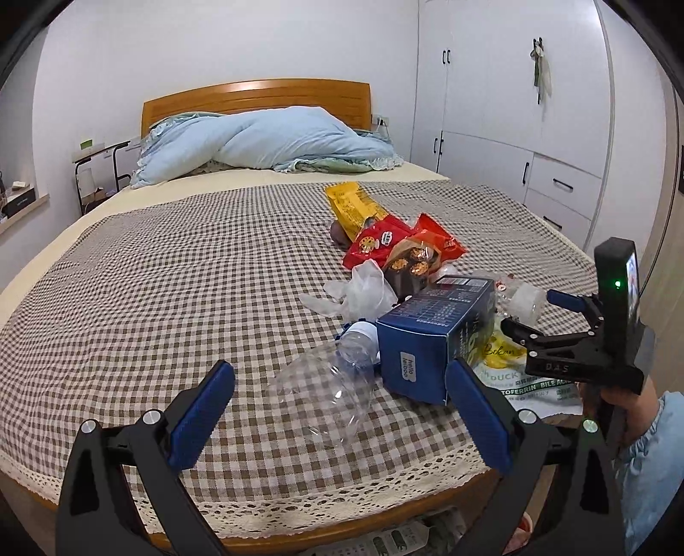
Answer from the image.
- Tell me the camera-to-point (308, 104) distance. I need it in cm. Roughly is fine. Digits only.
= 159
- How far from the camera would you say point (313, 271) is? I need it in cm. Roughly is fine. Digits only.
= 38
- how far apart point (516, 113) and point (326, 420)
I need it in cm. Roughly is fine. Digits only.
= 167
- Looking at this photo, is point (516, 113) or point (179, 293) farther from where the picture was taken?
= point (516, 113)
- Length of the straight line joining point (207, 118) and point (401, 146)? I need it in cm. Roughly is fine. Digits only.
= 159
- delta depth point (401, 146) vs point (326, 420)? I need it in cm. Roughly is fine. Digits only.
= 186
